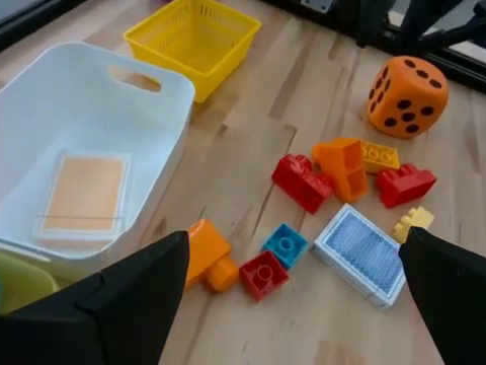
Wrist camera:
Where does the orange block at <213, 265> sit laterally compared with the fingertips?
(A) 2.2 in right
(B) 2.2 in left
(B) 2.2 in left

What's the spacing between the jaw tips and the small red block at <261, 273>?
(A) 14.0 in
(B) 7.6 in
(B) 7.6 in

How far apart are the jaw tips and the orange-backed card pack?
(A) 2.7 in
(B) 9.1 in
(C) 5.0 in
(B) 9.1 in

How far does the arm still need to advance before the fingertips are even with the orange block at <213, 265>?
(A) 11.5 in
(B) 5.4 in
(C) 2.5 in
(B) 5.4 in

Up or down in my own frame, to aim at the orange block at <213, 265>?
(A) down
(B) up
(A) down

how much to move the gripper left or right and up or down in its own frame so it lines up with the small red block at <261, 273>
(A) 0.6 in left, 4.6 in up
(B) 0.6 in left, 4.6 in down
(B) 0.6 in left, 4.6 in down

